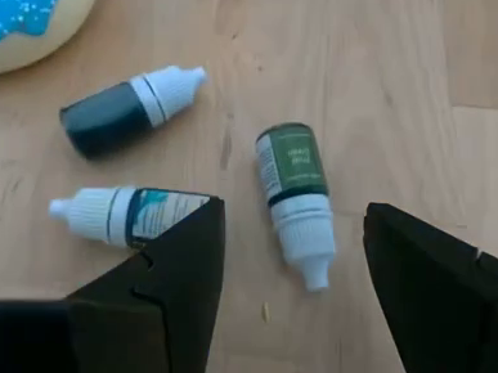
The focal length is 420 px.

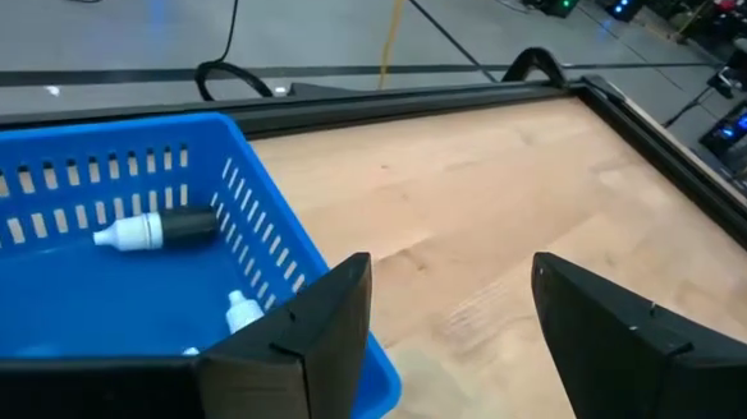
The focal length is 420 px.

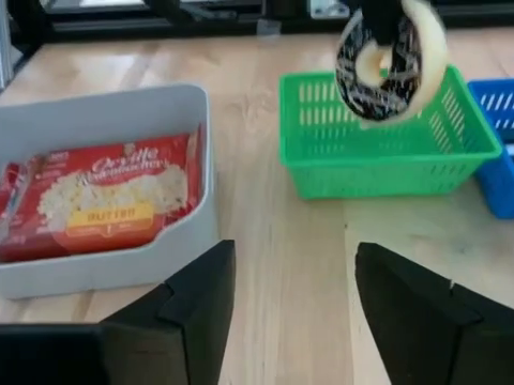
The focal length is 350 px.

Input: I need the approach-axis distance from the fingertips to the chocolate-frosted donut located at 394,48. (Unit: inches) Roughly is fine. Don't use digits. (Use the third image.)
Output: Six inches
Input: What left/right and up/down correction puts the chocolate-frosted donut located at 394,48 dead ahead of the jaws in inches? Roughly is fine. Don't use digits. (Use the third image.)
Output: Right by three inches, up by three inches
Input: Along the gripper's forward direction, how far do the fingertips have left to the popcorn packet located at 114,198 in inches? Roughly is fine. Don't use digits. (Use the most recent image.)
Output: Five inches
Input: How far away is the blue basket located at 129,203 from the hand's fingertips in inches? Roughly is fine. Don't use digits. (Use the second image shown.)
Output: Six inches
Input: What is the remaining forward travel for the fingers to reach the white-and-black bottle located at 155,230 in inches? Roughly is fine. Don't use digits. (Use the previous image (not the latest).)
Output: Three inches
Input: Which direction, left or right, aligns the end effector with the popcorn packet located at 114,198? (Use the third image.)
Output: Left
